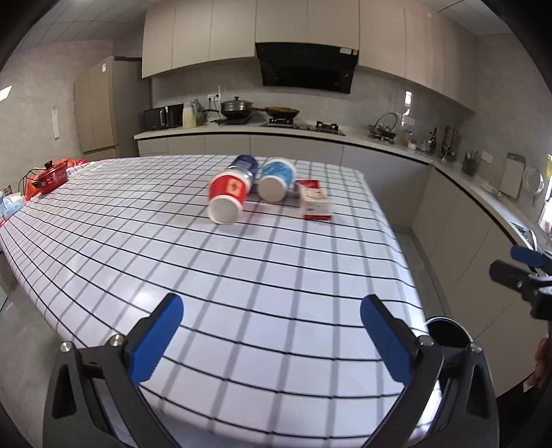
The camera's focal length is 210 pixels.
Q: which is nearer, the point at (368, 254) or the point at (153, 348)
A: The point at (153, 348).
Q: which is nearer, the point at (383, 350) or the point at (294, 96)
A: The point at (383, 350).
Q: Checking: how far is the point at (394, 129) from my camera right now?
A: 5.7 feet.
